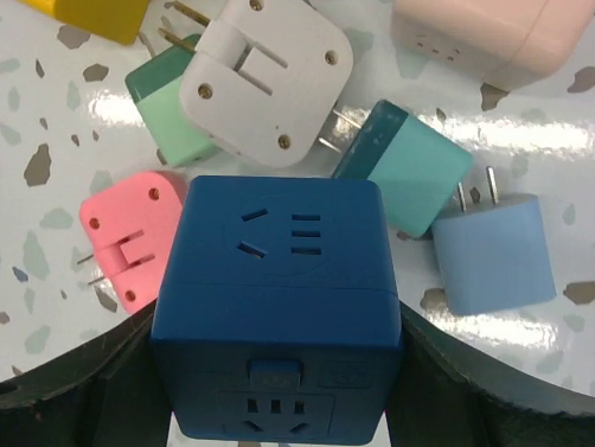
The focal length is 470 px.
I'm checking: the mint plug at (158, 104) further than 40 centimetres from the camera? No.
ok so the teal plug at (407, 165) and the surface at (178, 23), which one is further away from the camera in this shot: surface at (178, 23)
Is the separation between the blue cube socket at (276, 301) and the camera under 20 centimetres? Yes.
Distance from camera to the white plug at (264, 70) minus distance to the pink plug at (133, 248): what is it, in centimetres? -4.0
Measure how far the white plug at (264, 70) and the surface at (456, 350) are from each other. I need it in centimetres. 13.0
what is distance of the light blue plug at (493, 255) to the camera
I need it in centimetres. 18.6
